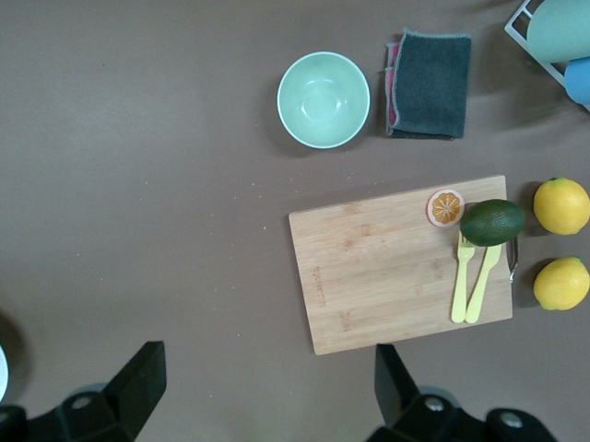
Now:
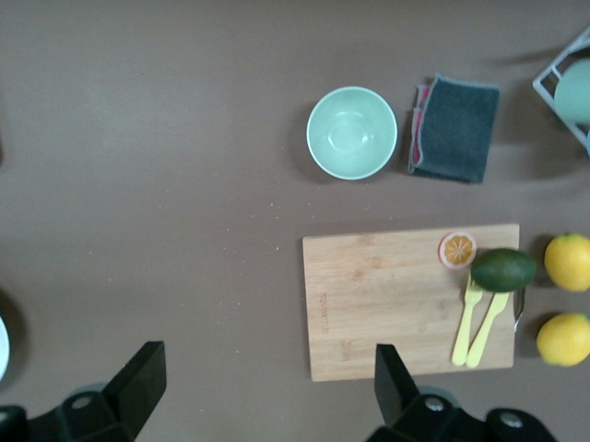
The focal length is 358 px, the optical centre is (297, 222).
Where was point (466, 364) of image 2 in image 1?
[465, 320]
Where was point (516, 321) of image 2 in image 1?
[512, 272]
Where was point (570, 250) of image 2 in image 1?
[558, 194]
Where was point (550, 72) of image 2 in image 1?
[521, 12]
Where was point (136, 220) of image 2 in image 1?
[119, 216]
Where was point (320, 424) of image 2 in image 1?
[329, 395]
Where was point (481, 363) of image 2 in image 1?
[481, 317]
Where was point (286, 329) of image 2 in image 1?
[283, 307]
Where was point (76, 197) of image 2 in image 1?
[54, 200]
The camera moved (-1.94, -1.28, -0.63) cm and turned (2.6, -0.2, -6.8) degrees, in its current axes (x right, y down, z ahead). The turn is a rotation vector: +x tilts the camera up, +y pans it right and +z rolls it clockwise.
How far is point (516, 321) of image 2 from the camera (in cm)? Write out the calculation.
Match in image 1: (512, 272)
Lens distortion: small
Corrected for the turn = (512, 272) rotated by (-2.6, 0.2, 6.8) degrees = (507, 314)
Shift in x = 507 - 516 = -9 px, too small to triangulate
Depth ≈ 57.1 cm
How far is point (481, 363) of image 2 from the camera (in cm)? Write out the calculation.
Match in image 1: (481, 317)
Lens distortion: small
Corrected for the turn = (481, 317) rotated by (-2.6, 0.2, 6.8) degrees = (472, 356)
Shift in x = 472 - 481 = -9 px, too small to triangulate
Depth ≈ 57.5 cm
